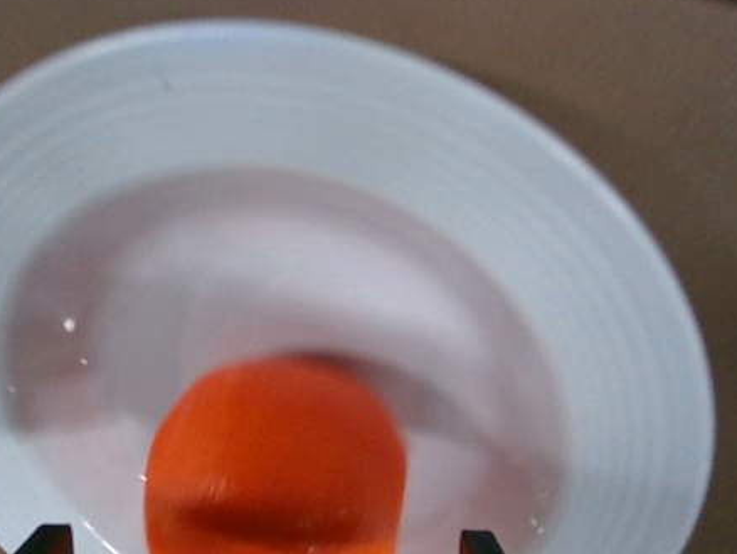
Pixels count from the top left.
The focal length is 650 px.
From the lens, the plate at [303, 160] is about 14.2 cm away.
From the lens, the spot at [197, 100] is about 13.5 cm away.
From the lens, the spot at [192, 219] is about 16.1 cm away.
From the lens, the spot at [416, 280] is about 16.2 cm away.
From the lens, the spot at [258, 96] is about 13.4 cm away.
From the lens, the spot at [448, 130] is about 13.2 cm away.
